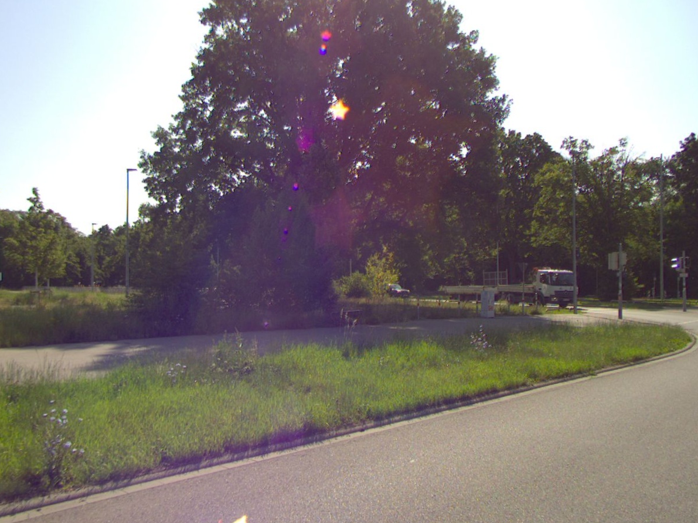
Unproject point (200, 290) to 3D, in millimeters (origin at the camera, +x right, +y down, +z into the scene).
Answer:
(-4655, 858, 17705)

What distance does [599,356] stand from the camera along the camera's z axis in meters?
12.0

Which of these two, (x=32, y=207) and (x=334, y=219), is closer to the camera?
(x=334, y=219)

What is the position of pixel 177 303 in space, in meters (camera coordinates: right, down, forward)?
(-4.55, 1.06, 14.94)

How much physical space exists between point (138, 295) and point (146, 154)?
20.7m

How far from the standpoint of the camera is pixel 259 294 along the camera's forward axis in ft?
58.0

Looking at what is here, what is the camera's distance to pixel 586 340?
14481mm

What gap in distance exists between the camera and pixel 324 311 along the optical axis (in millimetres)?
21271

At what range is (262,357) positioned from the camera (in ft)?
29.1

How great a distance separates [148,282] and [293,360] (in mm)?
7742

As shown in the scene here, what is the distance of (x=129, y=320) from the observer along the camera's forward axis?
45.2 ft

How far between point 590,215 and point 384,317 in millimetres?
41786

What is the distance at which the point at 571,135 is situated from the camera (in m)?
56.4

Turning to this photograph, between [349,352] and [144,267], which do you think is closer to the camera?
[349,352]

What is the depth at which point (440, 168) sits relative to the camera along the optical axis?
34.3 meters

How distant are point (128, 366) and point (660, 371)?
9.16 metres

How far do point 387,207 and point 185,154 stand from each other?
13515 millimetres

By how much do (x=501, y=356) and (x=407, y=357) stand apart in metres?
1.88

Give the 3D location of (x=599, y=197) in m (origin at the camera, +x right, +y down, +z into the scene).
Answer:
(22.65, -5.66, 57.01)

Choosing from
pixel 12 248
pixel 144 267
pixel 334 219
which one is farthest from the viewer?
pixel 12 248

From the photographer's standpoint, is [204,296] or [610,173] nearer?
[204,296]

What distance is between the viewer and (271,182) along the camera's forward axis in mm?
28725

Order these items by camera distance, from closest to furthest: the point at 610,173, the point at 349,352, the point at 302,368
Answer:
1. the point at 302,368
2. the point at 349,352
3. the point at 610,173
